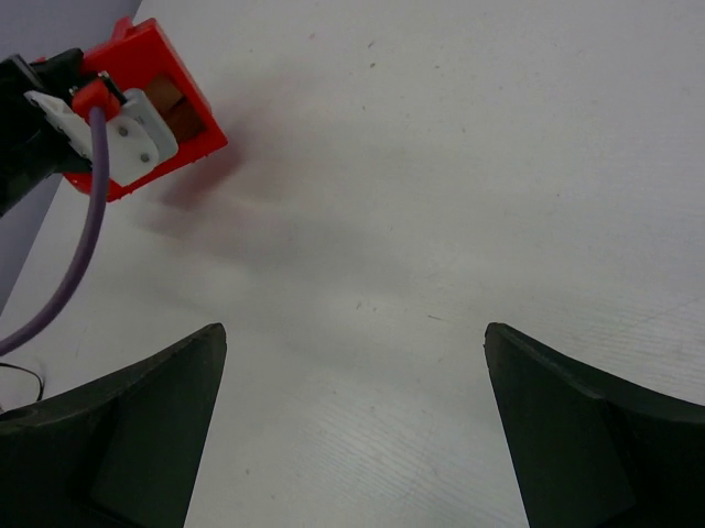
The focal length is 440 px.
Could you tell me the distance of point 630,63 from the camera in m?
0.282

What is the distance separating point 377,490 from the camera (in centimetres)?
28.2

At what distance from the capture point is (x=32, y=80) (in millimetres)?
268

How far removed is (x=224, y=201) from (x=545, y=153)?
32.0 centimetres

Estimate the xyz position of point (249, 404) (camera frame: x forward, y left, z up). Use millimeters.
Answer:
(359, 93, -111)

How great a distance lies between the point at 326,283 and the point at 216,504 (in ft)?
0.653

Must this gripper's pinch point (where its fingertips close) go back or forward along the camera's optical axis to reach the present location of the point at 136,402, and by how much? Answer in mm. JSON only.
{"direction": "back", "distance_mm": 61}

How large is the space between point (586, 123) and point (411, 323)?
0.178 metres

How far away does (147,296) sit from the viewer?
481 millimetres

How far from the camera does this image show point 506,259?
28.6cm

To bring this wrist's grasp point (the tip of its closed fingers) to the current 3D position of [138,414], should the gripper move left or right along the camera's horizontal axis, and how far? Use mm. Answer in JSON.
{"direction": "left", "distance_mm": 45}

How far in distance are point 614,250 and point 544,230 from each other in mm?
42

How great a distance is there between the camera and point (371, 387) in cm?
30.8

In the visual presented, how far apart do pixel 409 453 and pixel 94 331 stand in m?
0.426

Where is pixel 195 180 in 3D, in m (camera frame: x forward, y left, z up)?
(0.502, 0.193, 0.105)

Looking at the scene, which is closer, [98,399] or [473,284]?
[98,399]

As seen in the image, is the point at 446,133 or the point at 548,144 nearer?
the point at 548,144

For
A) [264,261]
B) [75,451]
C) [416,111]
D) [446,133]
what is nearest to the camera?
[75,451]

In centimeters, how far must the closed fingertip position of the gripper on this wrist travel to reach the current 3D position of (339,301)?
19.6

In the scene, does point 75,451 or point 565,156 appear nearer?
point 75,451

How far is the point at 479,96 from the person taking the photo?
0.335 m

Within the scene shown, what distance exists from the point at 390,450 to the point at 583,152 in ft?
0.765

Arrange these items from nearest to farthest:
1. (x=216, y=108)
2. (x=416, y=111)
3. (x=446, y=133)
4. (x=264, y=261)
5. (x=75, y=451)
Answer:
(x=75, y=451)
(x=446, y=133)
(x=416, y=111)
(x=264, y=261)
(x=216, y=108)

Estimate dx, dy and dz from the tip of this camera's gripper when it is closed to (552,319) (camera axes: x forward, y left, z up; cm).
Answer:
(11.0, -11.6, -1.1)

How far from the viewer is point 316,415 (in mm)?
324

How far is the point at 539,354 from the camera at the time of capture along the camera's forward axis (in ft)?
0.359

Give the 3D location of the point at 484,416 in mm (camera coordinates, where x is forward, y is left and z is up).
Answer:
(263, -75, -89)
